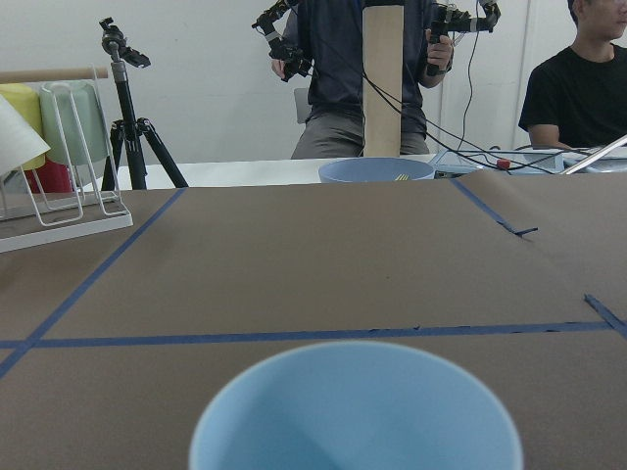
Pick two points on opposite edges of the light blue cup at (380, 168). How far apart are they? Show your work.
Physical size ≈ 19.7 cm
Edges: (318, 170), (433, 167)
Apparent size = √((433 - 318)² + (170 - 167)²) = 115 px
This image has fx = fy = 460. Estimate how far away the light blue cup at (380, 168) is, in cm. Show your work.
Depth = focal length · physical size / apparent size = 460 · 19.7 / 115 = 78.8 cm
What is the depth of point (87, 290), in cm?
38.5
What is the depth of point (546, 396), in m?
0.248
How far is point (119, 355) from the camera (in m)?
0.297
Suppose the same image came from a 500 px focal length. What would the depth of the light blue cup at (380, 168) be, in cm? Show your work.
Depth = focal length · physical size / apparent size = 500 · 19.7 / 115 = 85.7 cm
